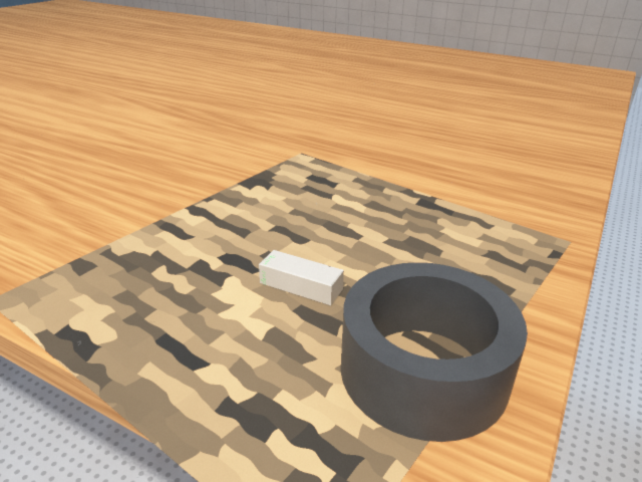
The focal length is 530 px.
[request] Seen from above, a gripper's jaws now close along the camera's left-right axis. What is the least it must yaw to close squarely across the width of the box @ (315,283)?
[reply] 65 degrees
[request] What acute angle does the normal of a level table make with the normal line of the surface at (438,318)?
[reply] 90 degrees
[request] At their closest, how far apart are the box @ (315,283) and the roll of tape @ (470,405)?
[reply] 0.033 m
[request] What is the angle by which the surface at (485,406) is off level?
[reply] 90 degrees
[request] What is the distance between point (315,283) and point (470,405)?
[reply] 0.149 m
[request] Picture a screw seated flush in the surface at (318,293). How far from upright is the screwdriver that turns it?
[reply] 90 degrees
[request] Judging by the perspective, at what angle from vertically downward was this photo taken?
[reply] 58 degrees
